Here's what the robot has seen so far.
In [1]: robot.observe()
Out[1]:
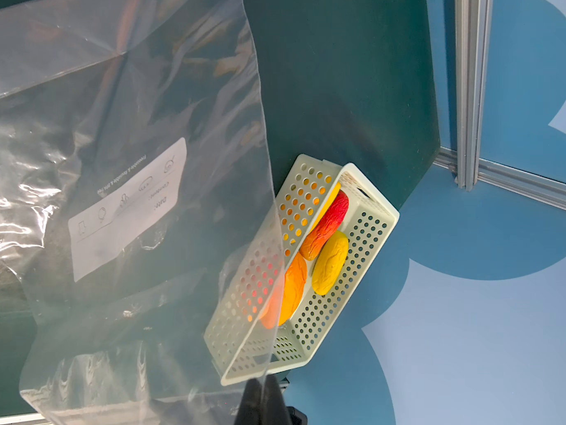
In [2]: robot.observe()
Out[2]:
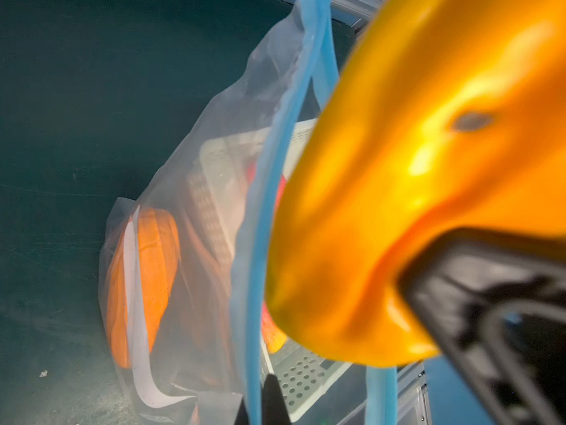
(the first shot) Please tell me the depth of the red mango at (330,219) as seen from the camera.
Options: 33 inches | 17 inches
17 inches
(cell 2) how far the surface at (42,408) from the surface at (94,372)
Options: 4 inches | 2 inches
2 inches
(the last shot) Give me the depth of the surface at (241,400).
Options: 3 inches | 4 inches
3 inches
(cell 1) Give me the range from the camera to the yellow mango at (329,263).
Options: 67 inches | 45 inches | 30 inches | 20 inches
20 inches
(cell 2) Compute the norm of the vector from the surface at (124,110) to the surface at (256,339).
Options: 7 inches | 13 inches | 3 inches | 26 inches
13 inches
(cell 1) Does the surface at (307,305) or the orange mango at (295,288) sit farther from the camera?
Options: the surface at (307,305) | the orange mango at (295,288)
the surface at (307,305)
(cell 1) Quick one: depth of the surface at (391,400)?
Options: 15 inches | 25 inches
25 inches
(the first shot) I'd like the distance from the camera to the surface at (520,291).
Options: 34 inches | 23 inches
23 inches
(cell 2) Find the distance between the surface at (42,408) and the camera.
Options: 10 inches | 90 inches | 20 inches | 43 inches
10 inches
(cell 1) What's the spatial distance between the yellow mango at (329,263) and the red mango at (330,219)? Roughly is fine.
4 inches
